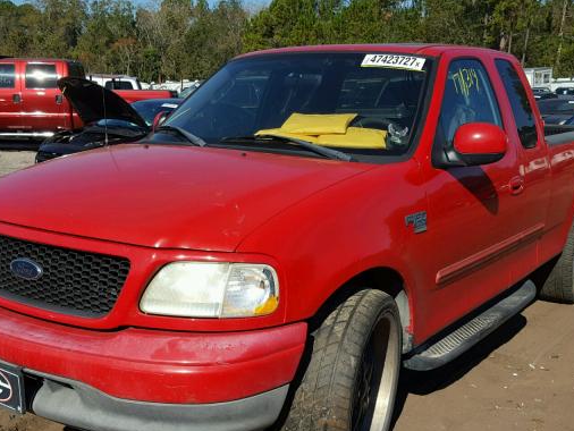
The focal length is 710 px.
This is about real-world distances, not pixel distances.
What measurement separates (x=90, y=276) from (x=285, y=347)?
2.45 ft

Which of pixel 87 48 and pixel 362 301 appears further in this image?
pixel 87 48

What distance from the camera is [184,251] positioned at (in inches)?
96.1

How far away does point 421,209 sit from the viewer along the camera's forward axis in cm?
320

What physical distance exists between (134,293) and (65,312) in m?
0.32

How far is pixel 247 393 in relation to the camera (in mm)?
2390

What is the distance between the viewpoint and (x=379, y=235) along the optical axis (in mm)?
2896

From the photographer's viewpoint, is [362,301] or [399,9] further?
[399,9]

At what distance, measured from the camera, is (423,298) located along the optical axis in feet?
10.8

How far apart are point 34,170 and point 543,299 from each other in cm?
419

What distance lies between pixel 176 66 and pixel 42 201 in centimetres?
6005

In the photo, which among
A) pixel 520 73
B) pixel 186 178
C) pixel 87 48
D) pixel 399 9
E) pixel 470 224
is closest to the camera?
pixel 186 178

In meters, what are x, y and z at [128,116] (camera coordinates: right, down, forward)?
(-1.54, -0.96, 6.88)

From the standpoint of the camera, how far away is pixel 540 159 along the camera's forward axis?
14.9 feet

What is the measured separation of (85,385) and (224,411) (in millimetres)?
490

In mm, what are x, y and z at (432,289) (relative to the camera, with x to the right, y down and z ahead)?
(685, 350, 3360)

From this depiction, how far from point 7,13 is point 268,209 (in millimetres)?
83378

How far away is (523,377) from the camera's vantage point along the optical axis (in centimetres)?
426

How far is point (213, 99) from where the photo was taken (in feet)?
13.8

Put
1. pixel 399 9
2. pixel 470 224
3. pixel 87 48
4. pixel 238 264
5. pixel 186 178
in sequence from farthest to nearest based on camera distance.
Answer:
pixel 87 48
pixel 399 9
pixel 470 224
pixel 186 178
pixel 238 264

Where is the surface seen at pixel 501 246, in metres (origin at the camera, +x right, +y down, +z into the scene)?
(1.21, 0.18, 4.03)

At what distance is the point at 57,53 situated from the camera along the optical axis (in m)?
60.0

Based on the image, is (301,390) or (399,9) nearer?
(301,390)
